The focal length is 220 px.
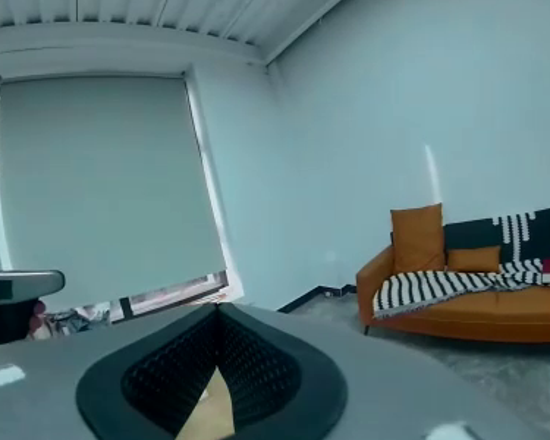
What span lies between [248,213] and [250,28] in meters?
1.969

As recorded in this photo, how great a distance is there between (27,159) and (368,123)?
283.6 cm

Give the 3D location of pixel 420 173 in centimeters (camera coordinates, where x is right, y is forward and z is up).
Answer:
(117.6, 168.3, 33.7)

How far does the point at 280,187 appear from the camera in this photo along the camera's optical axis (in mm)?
2268

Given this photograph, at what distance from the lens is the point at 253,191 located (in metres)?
2.031

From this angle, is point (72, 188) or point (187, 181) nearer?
point (72, 188)

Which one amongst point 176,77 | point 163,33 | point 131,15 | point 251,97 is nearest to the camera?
point 131,15

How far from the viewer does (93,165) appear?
1286mm

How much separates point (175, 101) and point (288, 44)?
1.405 metres

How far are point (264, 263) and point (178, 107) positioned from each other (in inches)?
66.91

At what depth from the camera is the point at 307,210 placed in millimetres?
2497

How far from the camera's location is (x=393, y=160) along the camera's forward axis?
1.804m

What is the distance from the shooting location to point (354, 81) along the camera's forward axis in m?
1.827

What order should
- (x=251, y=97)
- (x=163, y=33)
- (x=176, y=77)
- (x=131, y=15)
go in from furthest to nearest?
(x=251, y=97), (x=176, y=77), (x=163, y=33), (x=131, y=15)

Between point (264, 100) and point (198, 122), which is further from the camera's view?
point (264, 100)

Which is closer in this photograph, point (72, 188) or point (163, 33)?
point (72, 188)

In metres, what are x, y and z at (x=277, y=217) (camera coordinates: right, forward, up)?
(0.031, 2.197, 0.020)

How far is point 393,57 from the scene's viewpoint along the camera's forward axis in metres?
1.528

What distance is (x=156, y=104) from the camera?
1.648m

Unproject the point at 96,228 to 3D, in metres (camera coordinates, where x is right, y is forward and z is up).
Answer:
(-1.309, 1.297, -0.092)

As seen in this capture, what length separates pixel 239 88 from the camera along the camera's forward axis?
2.065 metres

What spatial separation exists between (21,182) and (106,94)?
3.391 feet

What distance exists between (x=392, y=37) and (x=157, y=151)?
7.349 ft
